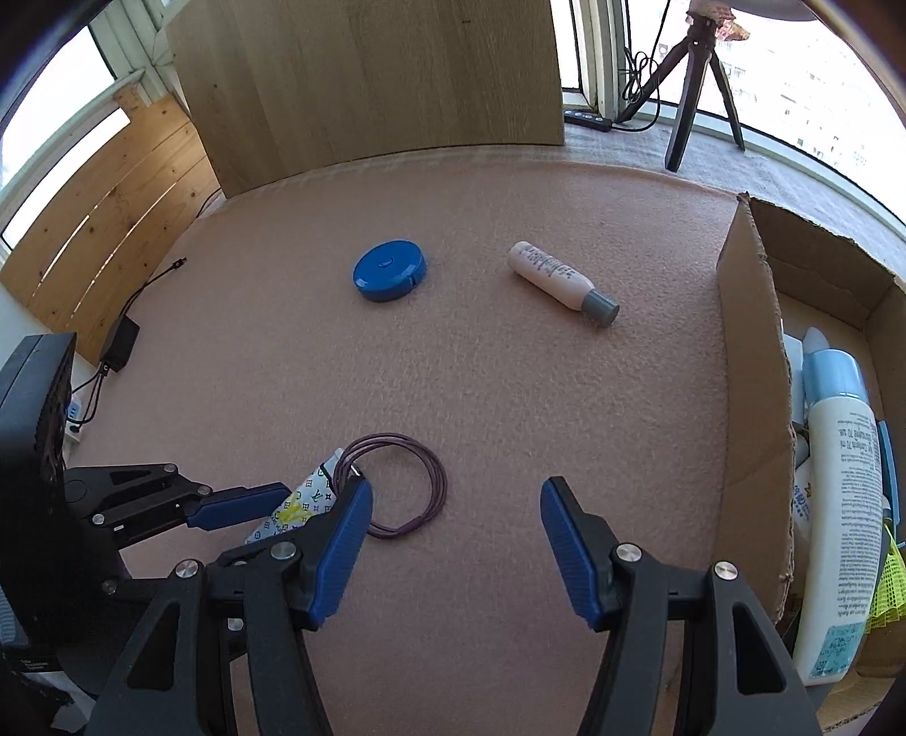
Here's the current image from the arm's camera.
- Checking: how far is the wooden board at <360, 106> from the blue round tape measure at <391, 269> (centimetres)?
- 27.8 cm.
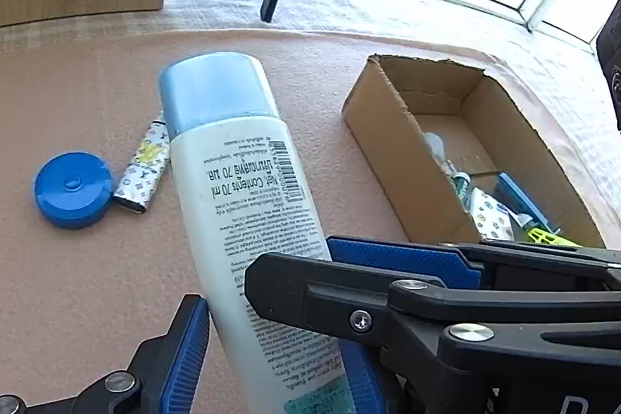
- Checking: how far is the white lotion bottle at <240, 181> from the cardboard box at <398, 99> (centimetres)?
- 18.7 cm.
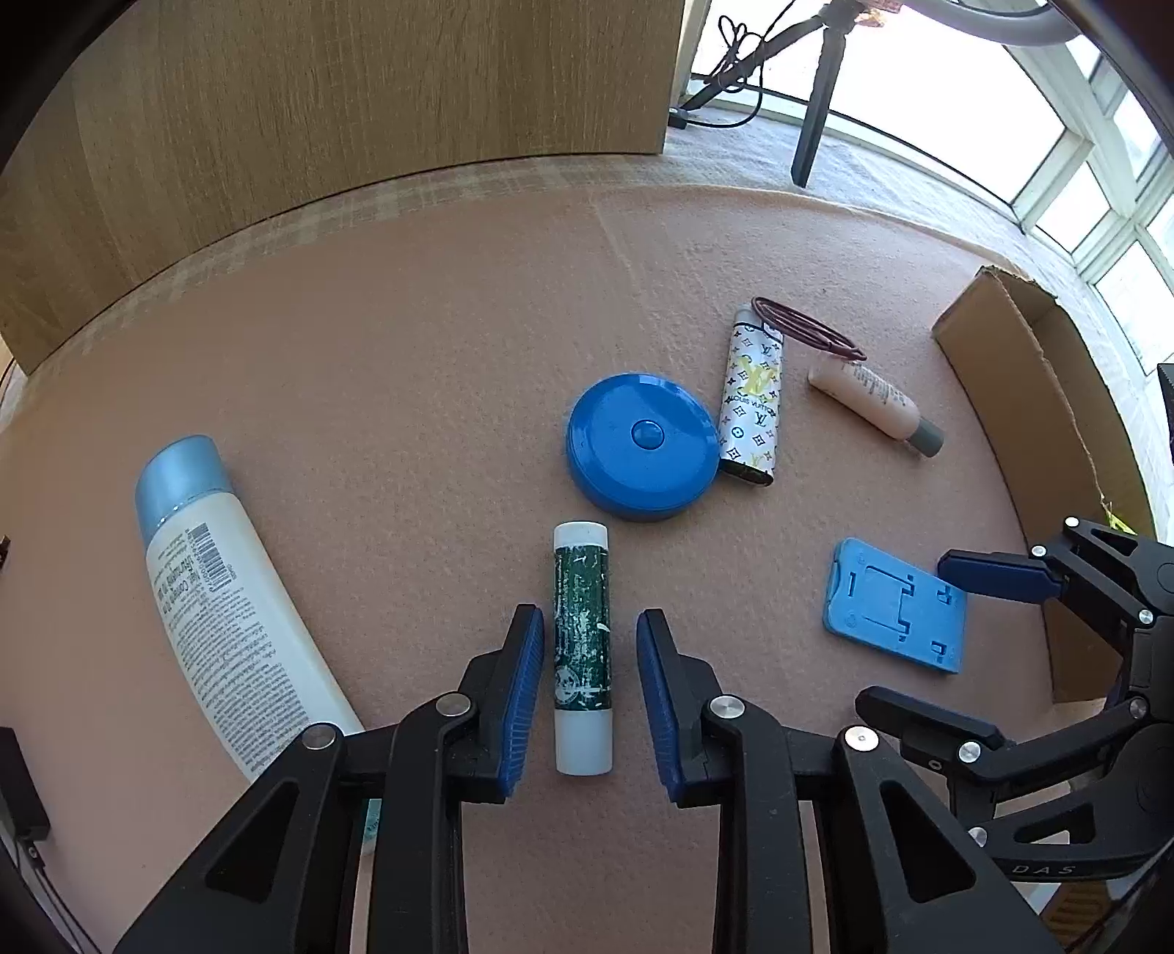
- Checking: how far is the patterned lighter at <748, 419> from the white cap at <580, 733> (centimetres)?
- 11.6 cm.
